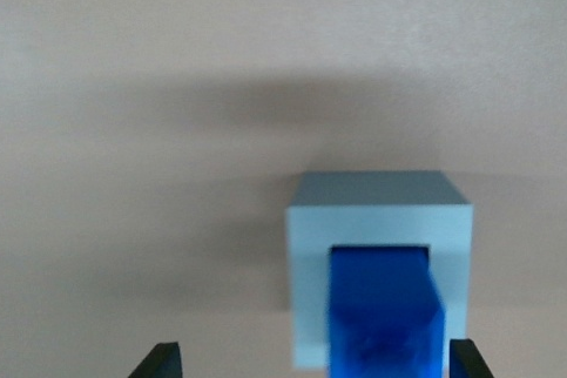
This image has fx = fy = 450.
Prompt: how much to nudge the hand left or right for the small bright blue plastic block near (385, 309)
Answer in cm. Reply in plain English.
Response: Roughly 2.4 cm to the right.

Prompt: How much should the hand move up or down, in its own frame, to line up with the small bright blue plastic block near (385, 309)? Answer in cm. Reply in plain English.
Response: I'd say 0.3 cm up.

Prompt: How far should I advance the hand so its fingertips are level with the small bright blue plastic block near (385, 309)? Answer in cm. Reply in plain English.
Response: 1.7 cm ahead.

